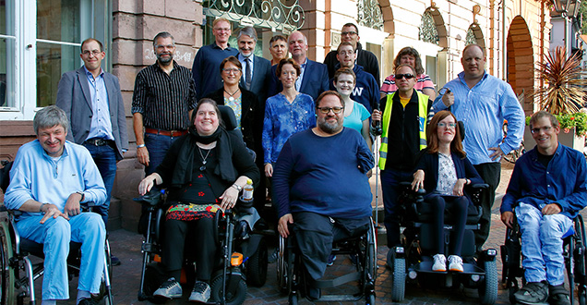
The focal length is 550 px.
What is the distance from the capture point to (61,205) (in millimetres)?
3834

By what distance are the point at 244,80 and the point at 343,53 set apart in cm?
106

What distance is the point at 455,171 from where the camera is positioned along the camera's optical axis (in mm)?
4441

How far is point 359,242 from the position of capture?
4059 mm

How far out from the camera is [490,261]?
4051 millimetres

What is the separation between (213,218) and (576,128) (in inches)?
541

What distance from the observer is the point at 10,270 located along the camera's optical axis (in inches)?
137

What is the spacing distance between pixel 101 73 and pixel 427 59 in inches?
436

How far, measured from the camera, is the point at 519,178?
4422mm

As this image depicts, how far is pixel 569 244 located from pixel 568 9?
17.5 m

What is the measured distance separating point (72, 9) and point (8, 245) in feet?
13.5

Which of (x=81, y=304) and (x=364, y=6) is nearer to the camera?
(x=81, y=304)

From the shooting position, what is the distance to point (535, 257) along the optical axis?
158 inches

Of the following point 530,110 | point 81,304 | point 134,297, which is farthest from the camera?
point 530,110

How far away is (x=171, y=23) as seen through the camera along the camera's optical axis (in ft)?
24.0

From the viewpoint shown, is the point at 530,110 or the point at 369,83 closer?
the point at 369,83

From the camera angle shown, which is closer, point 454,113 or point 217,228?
point 217,228

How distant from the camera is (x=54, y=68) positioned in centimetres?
653

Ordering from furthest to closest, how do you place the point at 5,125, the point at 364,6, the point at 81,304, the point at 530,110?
the point at 530,110, the point at 364,6, the point at 5,125, the point at 81,304

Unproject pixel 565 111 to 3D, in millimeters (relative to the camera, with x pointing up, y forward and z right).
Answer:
(1197, 16109, 7925)

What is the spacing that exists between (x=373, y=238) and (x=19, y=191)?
2.43 m

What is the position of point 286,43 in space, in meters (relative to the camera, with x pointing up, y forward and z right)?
(1.17, 5.98, -0.07)

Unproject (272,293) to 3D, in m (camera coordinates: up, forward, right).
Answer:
(-1.10, 4.32, -0.16)
